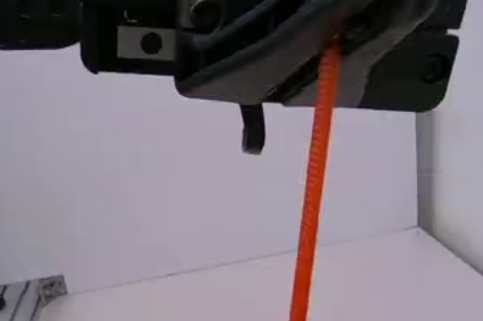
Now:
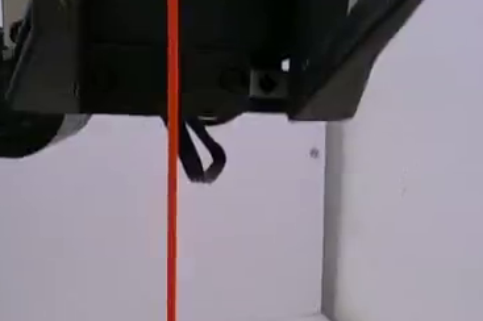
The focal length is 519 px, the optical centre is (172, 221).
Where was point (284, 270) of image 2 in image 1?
[374, 183]
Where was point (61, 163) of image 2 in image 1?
[126, 92]
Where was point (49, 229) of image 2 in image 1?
[122, 162]
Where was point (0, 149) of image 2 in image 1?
[43, 41]
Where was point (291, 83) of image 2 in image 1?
moved
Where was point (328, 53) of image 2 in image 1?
moved
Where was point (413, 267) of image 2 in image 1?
out of view
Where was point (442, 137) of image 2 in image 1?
out of view
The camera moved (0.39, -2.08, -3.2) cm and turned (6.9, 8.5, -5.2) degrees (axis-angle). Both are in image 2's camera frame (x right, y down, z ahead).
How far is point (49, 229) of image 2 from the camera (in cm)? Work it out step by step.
In image 1: (122, 162)
Lens distortion: small
Without the rotation = (122, 162) rotated by (-6.9, -8.5, 5.2) degrees = (46, 216)
Shift in y = 216 − 229 = -13 px
Pixels from centre = 216 − 221 = -5 px
Depth = (focal length × move down − pixels from centre × move ahead) ÷ shift = (519 × (-2.08) − (-5) × (-3.2)) ÷ (-13) = (-1079.52 − 16) ÷ (-13) = -1095.52 ÷ (-13) = 84.3 cm
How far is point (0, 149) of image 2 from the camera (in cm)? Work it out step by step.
In image 1: (43, 41)
Lens distortion: small
Without the rotation = (43, 41) rotated by (-6.9, -8.5, 5.2) degrees = (-22, 88)
Shift in y = 88 − 149 = -61 px
Pixels from centre = 88 − 221 = -133 px
Depth = (focal length × move down − pixels from centre × move ahead) ÷ shift = (519 × (-2.08) − (-133) × (-3.2)) ÷ (-61) = (-1079.52 − 425.6) ÷ (-61) = -1505.12 ÷ (-61) = 24.7 cm
